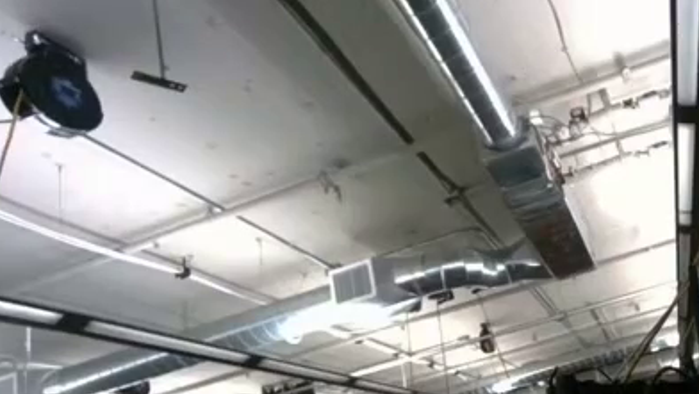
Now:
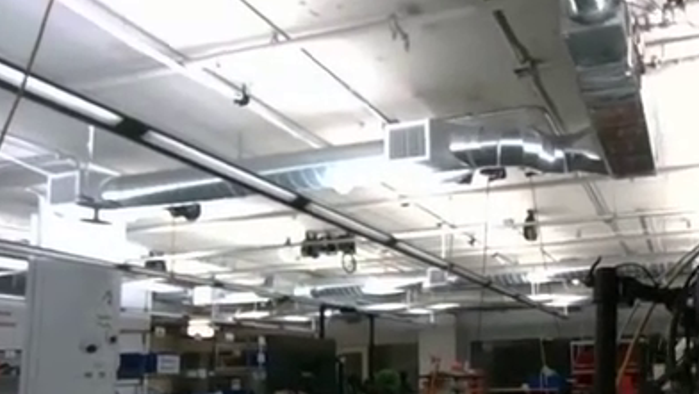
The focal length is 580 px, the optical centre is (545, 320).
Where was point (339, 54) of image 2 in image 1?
[275, 215]
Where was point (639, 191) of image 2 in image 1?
[583, 287]
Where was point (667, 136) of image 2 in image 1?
[599, 232]
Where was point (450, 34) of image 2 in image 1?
[379, 179]
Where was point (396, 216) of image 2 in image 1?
[352, 355]
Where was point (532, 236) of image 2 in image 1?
[489, 348]
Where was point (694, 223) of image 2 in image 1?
[642, 306]
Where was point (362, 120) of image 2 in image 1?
[305, 270]
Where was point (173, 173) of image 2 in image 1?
[118, 356]
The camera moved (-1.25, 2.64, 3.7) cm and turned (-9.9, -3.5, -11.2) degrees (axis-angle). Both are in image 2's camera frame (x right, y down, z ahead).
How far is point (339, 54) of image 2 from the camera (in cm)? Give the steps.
Same point in image 1: (275, 215)
Lens distortion: small
Without the rotation = (275, 215) rotated by (9.9, 3.5, 11.2) degrees = (339, 62)
Disparity in y = 62 - 54 = 8 px, too small to triangulate
Depth by eye ≈ 277.3 cm
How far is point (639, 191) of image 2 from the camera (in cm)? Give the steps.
Same point in image 1: (583, 287)
Lens distortion: small
Without the rotation = (583, 287) rotated by (9.9, 3.5, 11.2) degrees = (636, 196)
Disparity in y = 196 - 191 = 5 px, too small to triangulate
Depth by eye ≈ 426.9 cm
